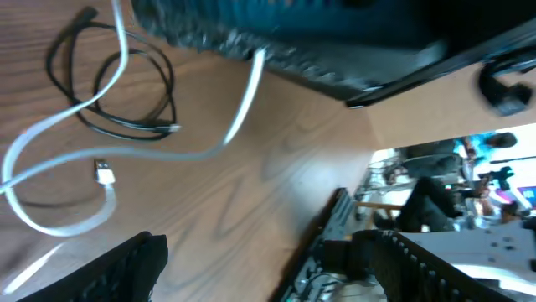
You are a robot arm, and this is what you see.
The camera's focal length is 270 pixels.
sideways move to the black coil @ x=126, y=92: 0.18 metres left
fingers to the black coil @ x=126, y=92 forward along the gripper's axis: 0.27 metres
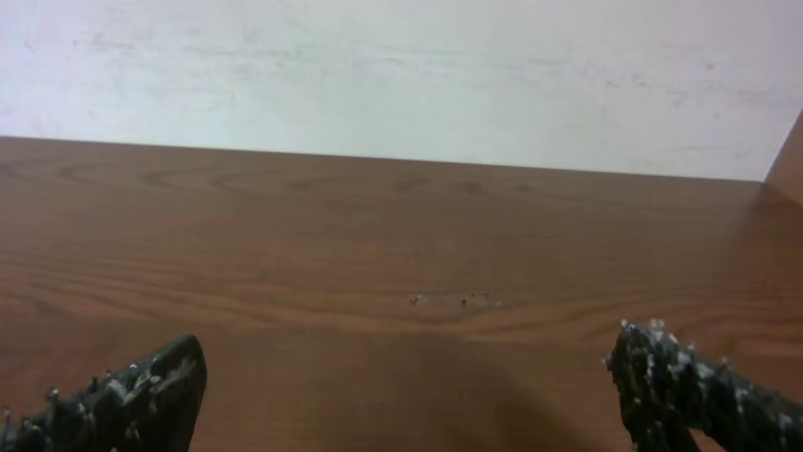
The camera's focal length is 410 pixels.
sideways move to the small pale scuff @ x=452, y=299: 0.05 metres right
fingers to the small pale scuff @ x=452, y=299 forward along the gripper's axis: 0.23 metres
